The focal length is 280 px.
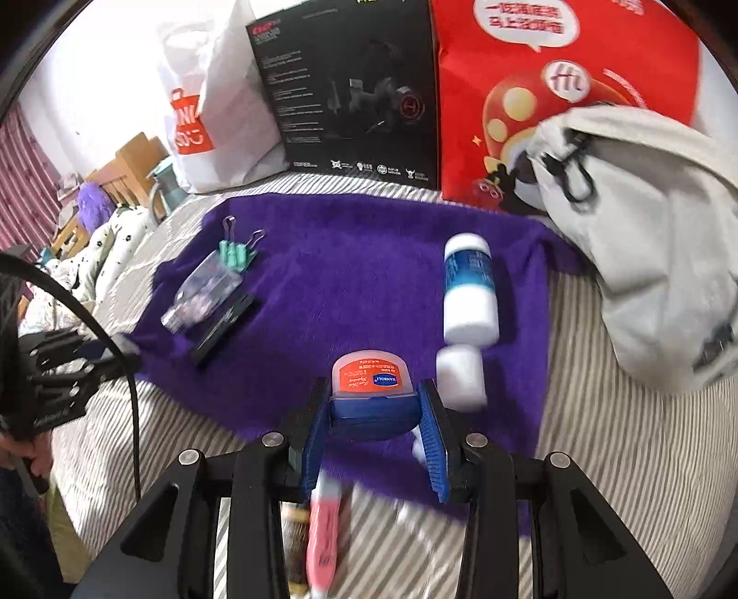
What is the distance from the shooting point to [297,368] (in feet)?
0.641

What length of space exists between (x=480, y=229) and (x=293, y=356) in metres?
0.176

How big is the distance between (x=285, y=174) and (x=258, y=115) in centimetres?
10.3

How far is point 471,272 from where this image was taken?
0.575ft

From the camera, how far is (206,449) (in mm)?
172

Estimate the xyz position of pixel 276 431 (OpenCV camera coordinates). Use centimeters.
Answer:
(-3.1, 3.8, 8.1)

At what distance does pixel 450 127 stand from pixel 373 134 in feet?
0.295

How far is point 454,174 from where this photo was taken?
24.5 cm

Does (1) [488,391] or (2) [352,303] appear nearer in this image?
(1) [488,391]

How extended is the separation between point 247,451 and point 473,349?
0.132 metres

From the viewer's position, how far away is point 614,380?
154 mm

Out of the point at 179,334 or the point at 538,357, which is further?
the point at 179,334

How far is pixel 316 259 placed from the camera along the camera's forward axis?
0.248 metres

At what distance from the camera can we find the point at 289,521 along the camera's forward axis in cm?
13.4

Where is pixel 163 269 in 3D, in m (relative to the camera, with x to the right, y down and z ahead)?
(-0.215, -0.045, 0.227)

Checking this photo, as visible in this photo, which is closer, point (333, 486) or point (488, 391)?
point (333, 486)

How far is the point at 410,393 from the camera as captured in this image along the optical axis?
0.109m
